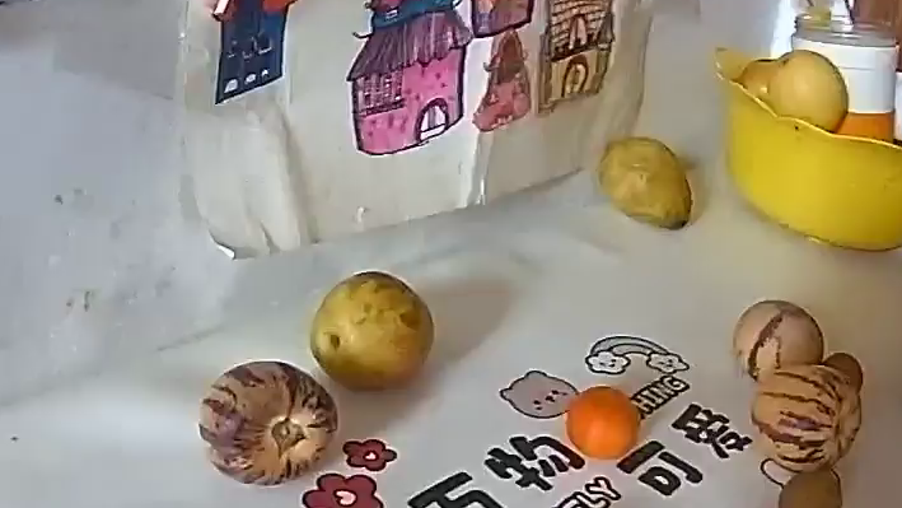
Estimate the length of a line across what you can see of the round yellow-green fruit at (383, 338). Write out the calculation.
Real span ~ 5.3 cm
Edge pixels: (321, 303), (424, 362)
Span in pixels = sqrt((424 - 321)**2 + (362 - 303)**2) = 119 px
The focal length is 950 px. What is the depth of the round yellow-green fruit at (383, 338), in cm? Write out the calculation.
Distance from the camera = focal length * real span / span in pixels = 950 * 5.3 / 119 = 42.3 cm
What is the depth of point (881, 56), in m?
0.560
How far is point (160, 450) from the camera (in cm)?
39.7
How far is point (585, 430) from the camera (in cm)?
40.6
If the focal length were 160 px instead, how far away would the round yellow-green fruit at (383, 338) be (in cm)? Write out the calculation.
Distance from the camera = focal length * real span / span in pixels = 160 * 5.3 / 119 = 7.1 cm
